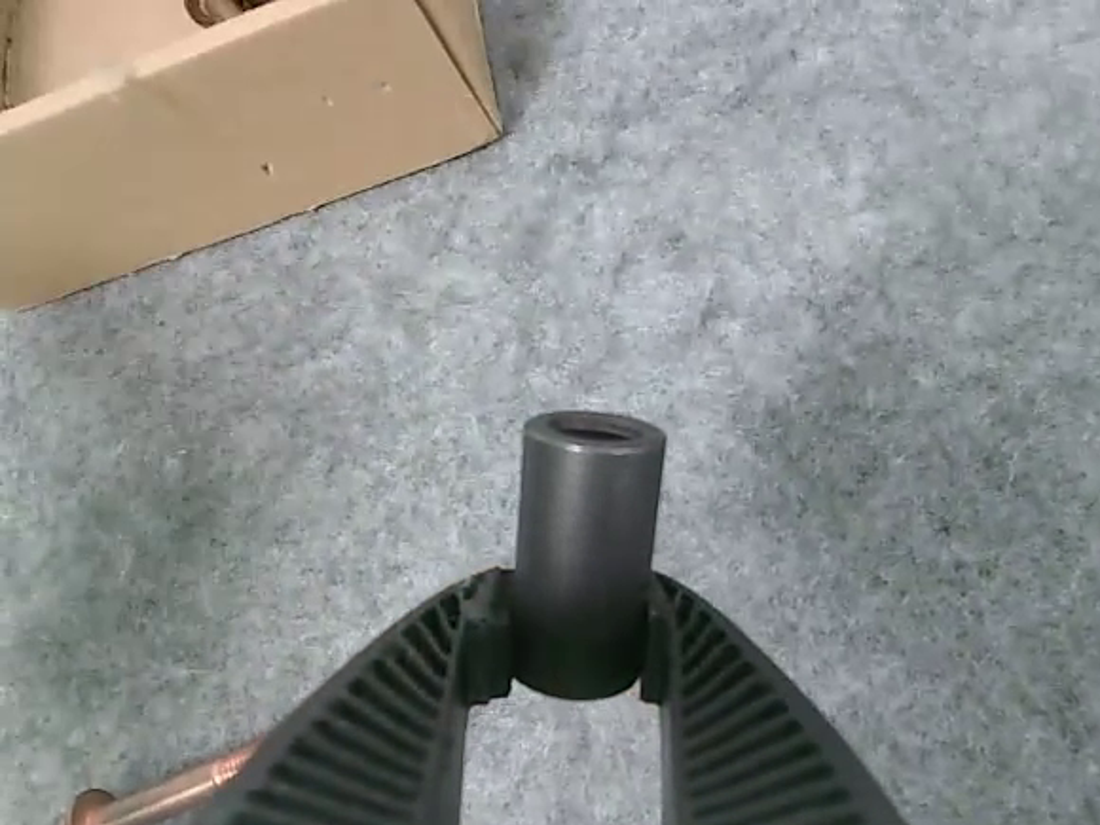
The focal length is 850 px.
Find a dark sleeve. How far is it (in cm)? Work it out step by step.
Location: (586, 549)
Edge pixels: (576, 698), (596, 412)
Size in the image = √((596 − 576)² + (698 − 412)²) = 287 px
Real size ≈ 4.2 cm
Distance = focal length × real size ÷ size in the image = 850 × 4.2 ÷ 287 = 12.4 cm
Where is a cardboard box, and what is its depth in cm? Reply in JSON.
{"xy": [249, 131], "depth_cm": 24.0}
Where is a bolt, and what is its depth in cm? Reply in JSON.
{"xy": [150, 805], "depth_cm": 22.4}
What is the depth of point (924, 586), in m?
0.204
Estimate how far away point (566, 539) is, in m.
0.118
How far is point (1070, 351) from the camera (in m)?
0.211
